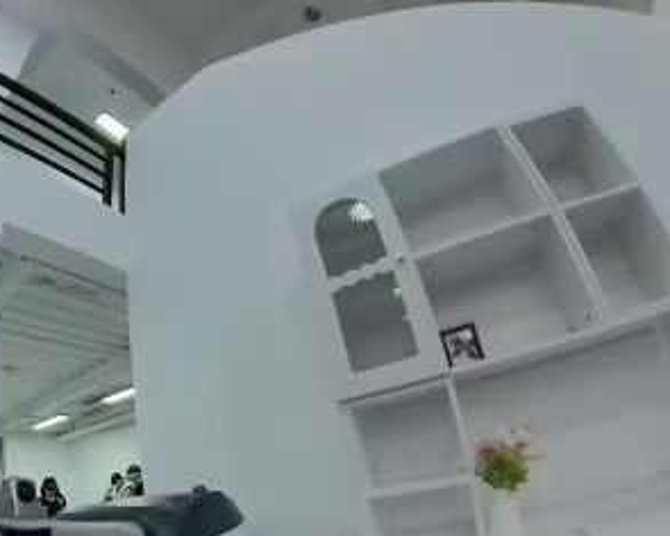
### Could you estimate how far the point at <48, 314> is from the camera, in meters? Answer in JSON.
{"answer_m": 2.101}

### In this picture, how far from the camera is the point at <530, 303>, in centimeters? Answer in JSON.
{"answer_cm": 106.3}

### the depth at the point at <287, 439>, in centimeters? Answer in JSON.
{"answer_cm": 113.5}

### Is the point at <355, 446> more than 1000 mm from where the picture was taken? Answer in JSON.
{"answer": false}

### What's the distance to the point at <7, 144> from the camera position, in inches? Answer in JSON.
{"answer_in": 61.8}

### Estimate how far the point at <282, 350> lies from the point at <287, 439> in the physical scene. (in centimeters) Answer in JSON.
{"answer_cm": 34.1}

